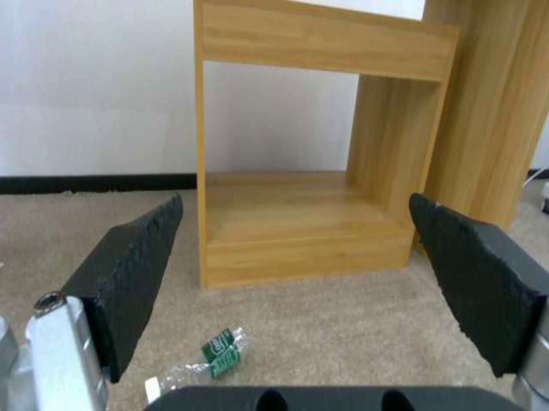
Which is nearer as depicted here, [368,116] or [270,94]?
[368,116]

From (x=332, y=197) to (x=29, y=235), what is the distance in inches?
33.82

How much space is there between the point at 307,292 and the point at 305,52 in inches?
15.70

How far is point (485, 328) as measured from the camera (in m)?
0.087

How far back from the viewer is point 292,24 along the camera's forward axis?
0.535m

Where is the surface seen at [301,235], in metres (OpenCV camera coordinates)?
(0.064, 0.059, 0.692)

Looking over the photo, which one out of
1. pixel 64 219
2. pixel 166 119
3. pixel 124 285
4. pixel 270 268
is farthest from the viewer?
pixel 166 119

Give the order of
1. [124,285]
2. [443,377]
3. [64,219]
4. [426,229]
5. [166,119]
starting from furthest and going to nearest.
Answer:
[166,119] > [64,219] > [443,377] > [426,229] > [124,285]

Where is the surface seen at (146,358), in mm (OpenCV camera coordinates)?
(-227, 205, 487)

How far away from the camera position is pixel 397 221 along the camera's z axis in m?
0.790

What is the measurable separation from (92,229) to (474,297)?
92.4 centimetres

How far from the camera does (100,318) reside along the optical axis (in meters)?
0.068

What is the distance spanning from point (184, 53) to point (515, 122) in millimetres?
948

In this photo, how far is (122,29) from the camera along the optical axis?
2.951 ft

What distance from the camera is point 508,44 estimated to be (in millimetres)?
570

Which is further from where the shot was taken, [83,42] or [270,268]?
[83,42]

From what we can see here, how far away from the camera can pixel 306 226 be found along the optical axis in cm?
72.5

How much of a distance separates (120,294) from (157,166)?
42.24 inches

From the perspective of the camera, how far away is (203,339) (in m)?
0.529

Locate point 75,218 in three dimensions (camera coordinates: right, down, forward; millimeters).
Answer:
(-603, 34, 832)

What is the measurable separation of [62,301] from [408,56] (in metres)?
0.696

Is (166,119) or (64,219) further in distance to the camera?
(166,119)

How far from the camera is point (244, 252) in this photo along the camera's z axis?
2.130ft
